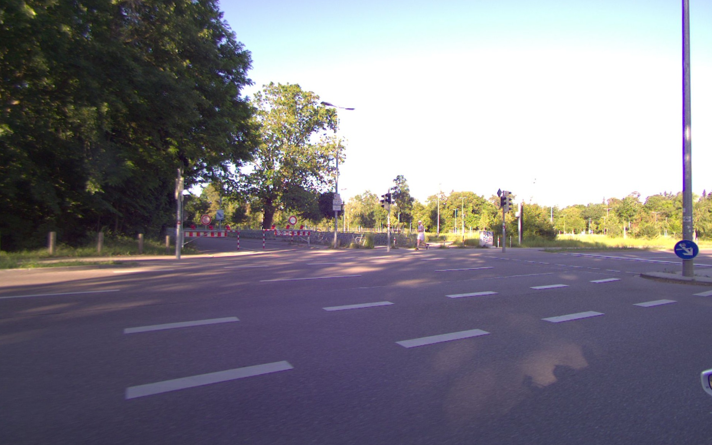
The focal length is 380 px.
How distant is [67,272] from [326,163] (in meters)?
57.3

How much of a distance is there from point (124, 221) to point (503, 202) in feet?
69.2

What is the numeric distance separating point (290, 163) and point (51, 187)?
4260 cm

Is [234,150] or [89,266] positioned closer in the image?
[89,266]

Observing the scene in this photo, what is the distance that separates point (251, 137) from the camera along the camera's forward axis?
2570 cm

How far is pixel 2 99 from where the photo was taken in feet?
36.4

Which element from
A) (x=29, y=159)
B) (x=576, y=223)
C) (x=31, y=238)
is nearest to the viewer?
(x=29, y=159)

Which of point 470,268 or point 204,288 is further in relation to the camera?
point 470,268

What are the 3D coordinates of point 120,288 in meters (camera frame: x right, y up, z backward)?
(-4.72, -1.26, -7.54)

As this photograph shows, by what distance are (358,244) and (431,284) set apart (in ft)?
50.1

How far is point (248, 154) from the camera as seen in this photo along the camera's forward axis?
84.4 ft

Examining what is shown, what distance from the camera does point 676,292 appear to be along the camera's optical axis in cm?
913

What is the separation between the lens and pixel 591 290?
362 inches

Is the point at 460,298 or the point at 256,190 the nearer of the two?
the point at 460,298

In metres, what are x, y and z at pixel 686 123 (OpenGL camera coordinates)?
(10.25, 2.94, -11.78)

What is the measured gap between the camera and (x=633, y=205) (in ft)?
157

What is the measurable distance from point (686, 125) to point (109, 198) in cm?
2280

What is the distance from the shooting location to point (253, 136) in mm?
25624

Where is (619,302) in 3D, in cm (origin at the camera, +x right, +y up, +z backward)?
(531, -156, -763)

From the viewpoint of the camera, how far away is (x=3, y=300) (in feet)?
20.9

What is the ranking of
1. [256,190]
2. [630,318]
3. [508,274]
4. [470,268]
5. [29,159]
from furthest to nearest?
[256,190] > [29,159] > [470,268] > [508,274] > [630,318]

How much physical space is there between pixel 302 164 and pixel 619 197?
145 feet

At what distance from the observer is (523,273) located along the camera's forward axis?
1193cm
